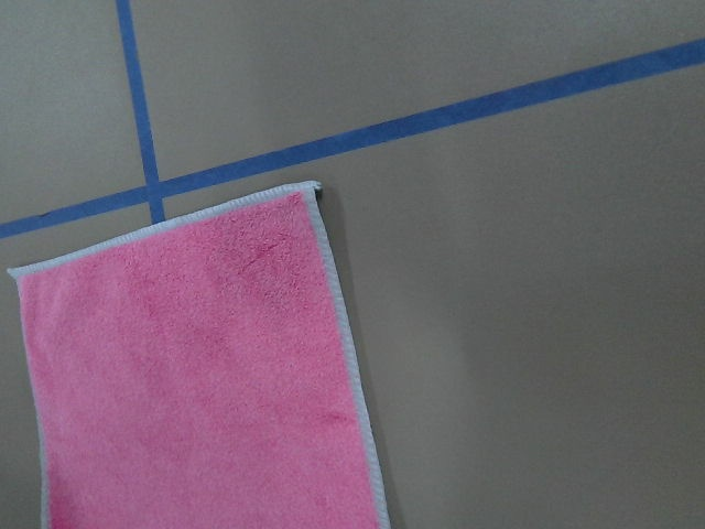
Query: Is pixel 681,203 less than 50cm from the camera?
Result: Yes
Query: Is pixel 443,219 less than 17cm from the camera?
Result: No
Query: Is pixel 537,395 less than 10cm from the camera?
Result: No
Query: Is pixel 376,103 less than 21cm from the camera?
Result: No
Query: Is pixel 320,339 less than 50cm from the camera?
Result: Yes
